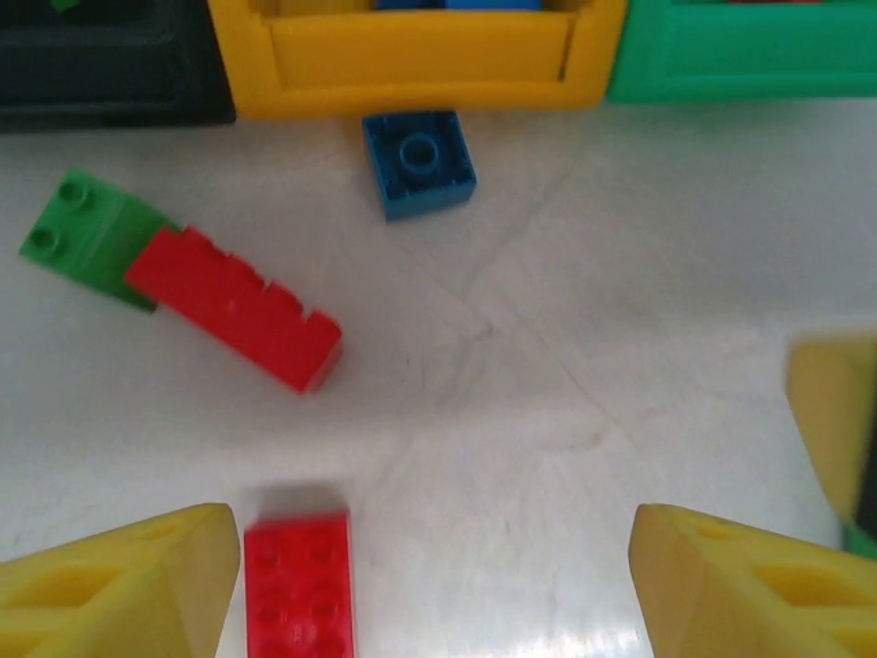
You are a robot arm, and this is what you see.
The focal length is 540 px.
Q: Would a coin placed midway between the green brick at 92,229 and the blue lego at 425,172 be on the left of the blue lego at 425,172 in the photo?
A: yes
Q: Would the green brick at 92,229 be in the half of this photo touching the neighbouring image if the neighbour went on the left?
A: yes
